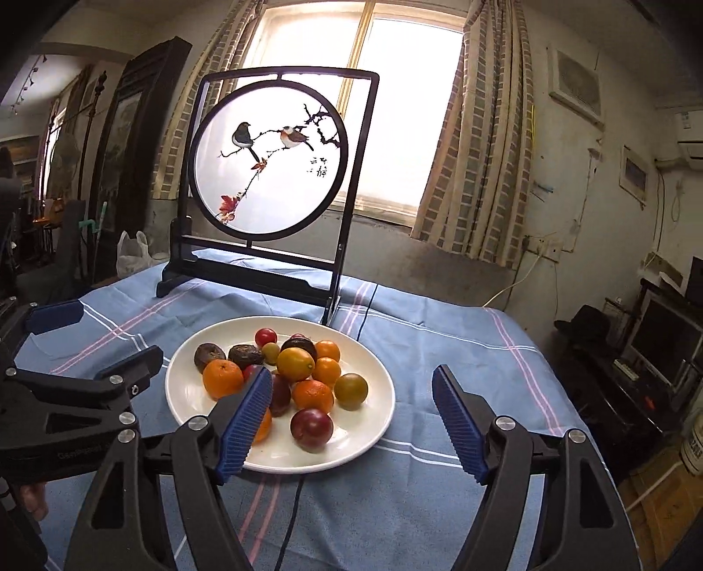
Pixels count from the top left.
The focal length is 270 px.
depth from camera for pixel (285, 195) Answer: 42.7 centimetres.
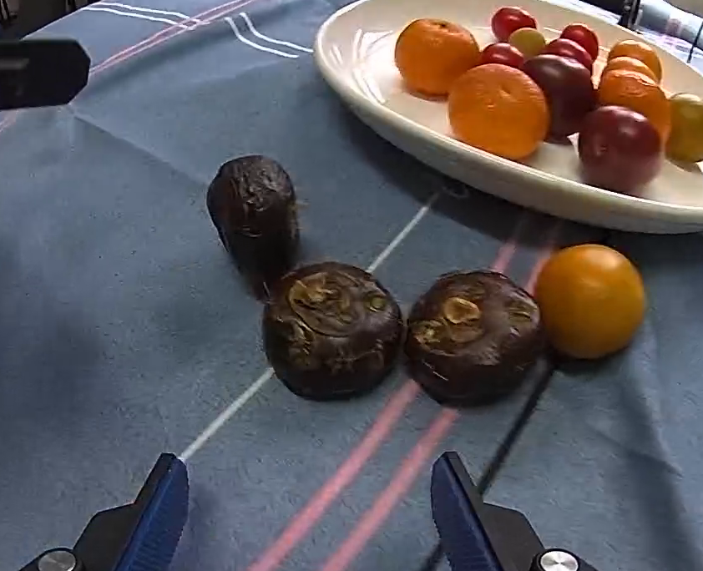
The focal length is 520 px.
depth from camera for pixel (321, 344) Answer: 14.0 centimetres.
